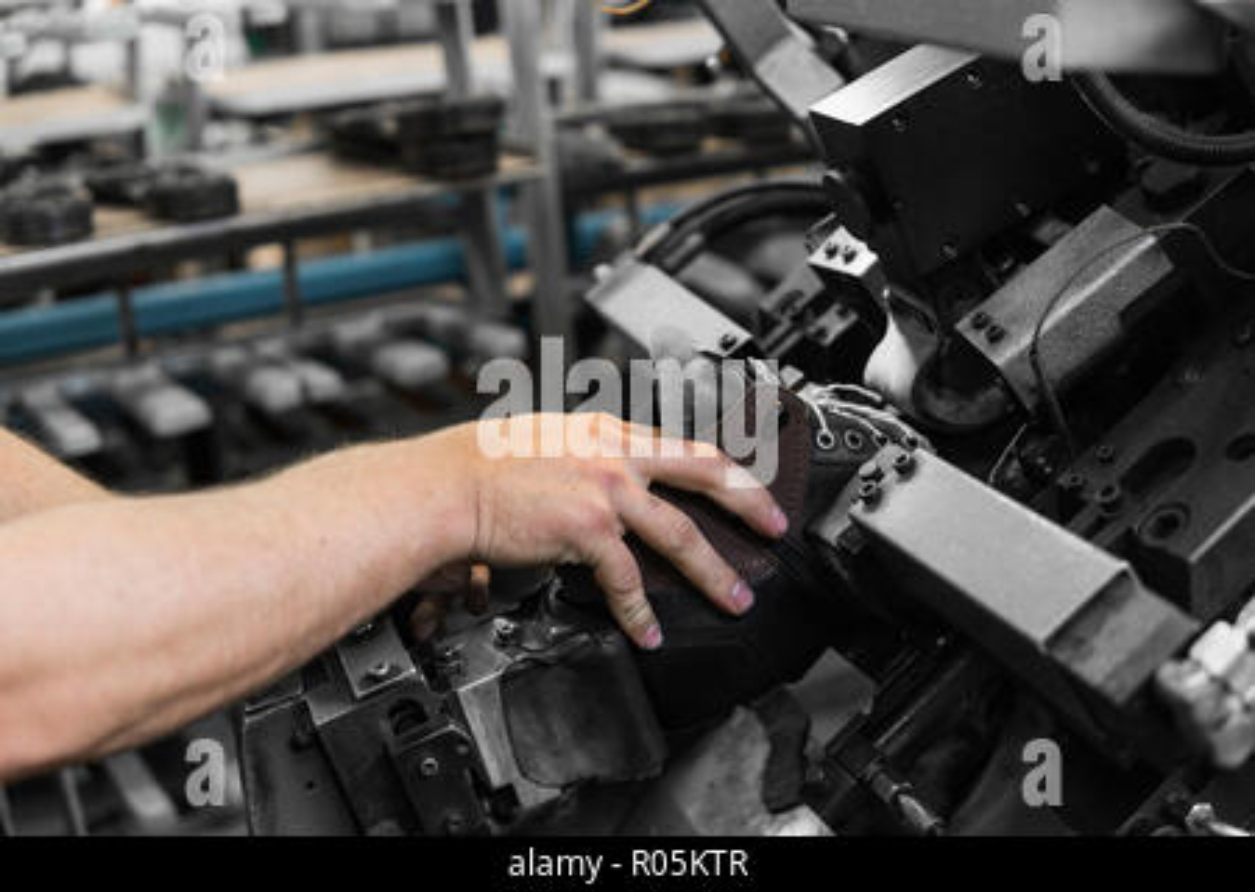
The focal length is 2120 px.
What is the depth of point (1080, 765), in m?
1.127
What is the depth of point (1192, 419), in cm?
110.5
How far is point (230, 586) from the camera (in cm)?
99.2
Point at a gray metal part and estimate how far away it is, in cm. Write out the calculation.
Position in the image: (1019, 583)
Edges: (879, 494), (1155, 667)
Span in pixels = √((1155 - 879)² + (667 - 494)²) = 326 px
Physical span ≈ 15.0 cm
Depth = focal length · physical span / span in pixels = 2120 · 15.0 / 326 = 97.5 cm
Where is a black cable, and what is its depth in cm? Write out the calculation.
Position in the image: (732, 221)
Edges: (651, 257), (821, 193)
Span in pixels = √((821 - 651)² + (257 - 193)²) = 182 px
Physical span ≈ 12.4 cm
Depth = focal length · physical span / span in pixels = 2120 · 12.4 / 182 = 144.4 cm
